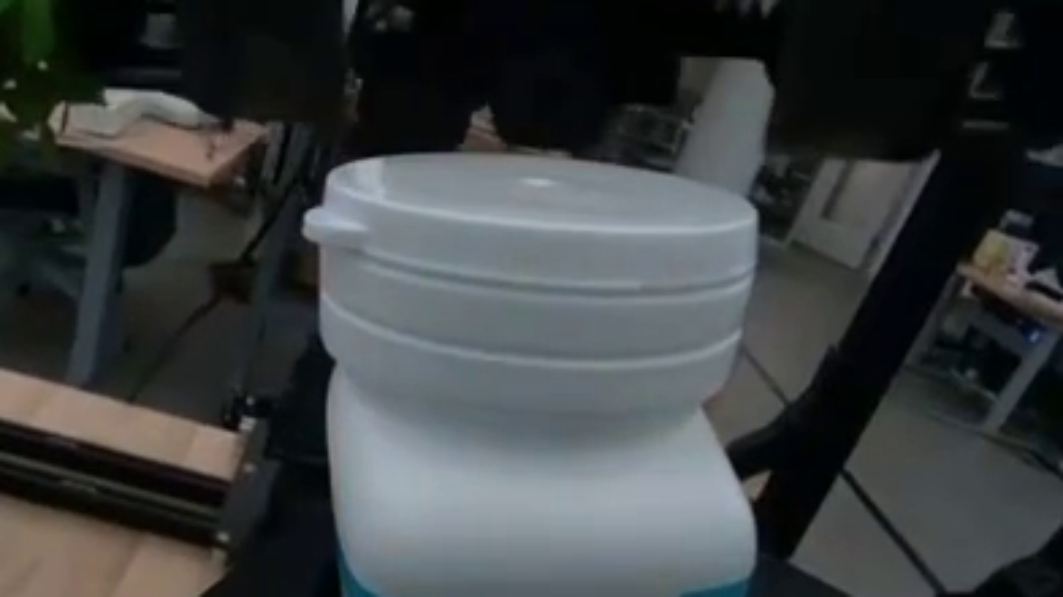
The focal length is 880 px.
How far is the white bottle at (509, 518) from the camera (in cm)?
8.1
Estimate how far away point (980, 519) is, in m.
3.68
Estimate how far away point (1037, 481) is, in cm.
436.7
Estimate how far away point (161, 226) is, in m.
2.66
